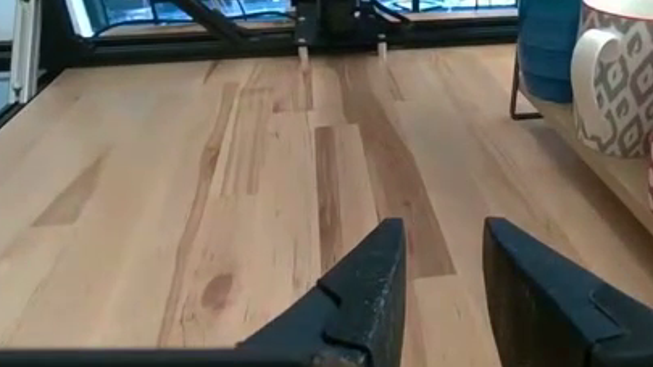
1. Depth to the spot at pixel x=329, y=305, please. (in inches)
2.7 inches
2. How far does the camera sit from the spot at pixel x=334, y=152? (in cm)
48.8 centimeters
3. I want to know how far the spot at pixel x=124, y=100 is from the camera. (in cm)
62.0 centimeters
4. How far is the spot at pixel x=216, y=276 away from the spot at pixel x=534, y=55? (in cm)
30.8 centimeters
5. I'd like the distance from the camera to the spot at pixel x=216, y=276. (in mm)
360 millimeters
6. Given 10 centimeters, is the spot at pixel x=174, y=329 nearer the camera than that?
No
